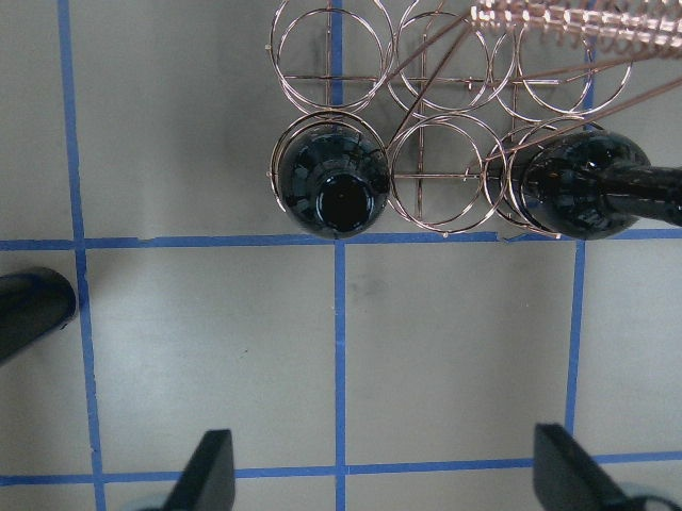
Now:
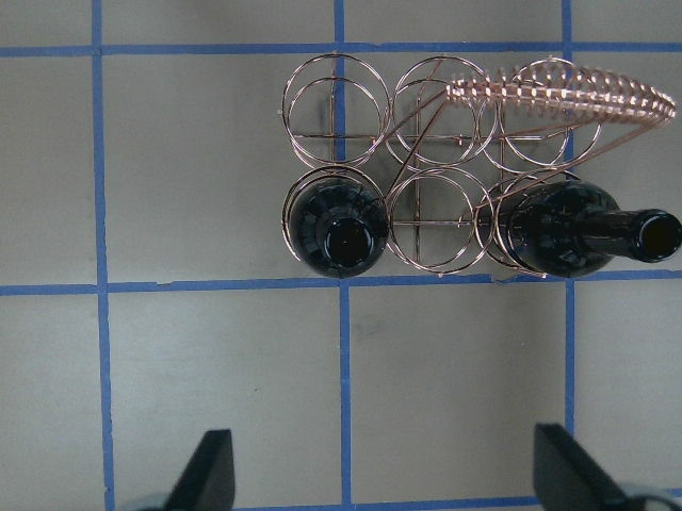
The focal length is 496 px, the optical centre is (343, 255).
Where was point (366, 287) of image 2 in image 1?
[363, 245]
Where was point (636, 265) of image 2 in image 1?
[657, 226]
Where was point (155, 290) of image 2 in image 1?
[136, 246]
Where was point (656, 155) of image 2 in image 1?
out of view
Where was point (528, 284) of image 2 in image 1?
[536, 243]
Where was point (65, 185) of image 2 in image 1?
[33, 130]
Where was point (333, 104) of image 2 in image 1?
[329, 41]
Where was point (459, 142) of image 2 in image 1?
[469, 85]
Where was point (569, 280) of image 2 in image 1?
[581, 240]
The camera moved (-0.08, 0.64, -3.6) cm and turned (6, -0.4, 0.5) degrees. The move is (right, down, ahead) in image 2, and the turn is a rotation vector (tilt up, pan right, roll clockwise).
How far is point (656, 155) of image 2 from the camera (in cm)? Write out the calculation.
Same point in image 1: out of view, so can't triangulate
Depth ≈ 51.4 cm
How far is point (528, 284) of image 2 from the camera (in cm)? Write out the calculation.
Same point in image 1: (536, 243)
Lens distortion: small
Without the rotation = (536, 243) rotated by (-6, 0.4, -0.5) degrees = (541, 293)
Shift in x = 541 − 528 = 13 px
Pixels from centre = 541 − 343 = 198 px
Depth = (focal length × move right − pixels from centre × move ahead) ÷ shift = (496 × (-0.08) − 198 × (-3.6)) ÷ 13 = (-39.68 − (-712.8)) ÷ 13 = 673.12 ÷ 13 = 51.8 cm
